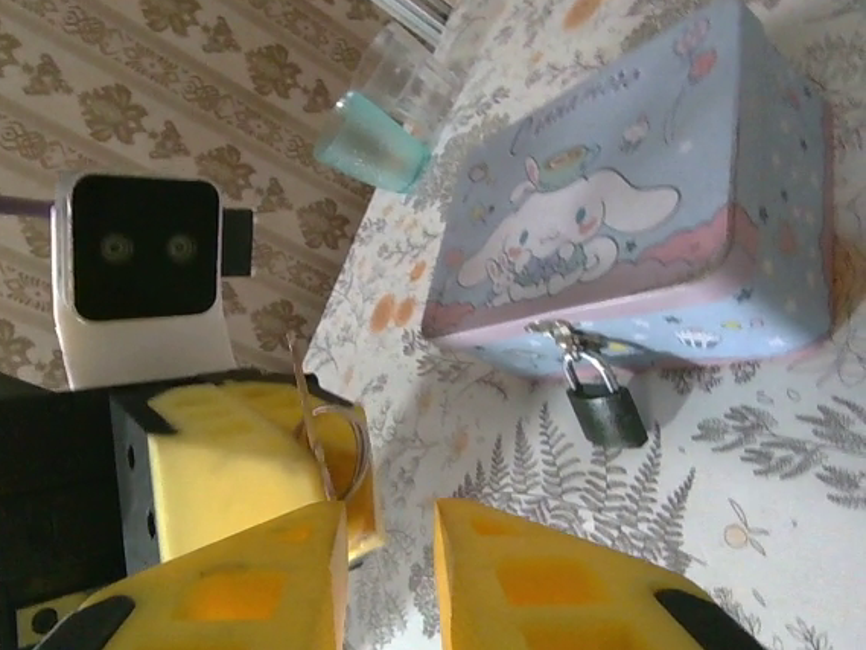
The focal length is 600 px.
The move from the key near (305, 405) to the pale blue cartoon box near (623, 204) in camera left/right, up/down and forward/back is 0.114 meters to the right, 0.063 meters up and 0.101 meters forward.
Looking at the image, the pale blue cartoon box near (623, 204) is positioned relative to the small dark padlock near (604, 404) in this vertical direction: up.
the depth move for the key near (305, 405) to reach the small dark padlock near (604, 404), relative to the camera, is farther
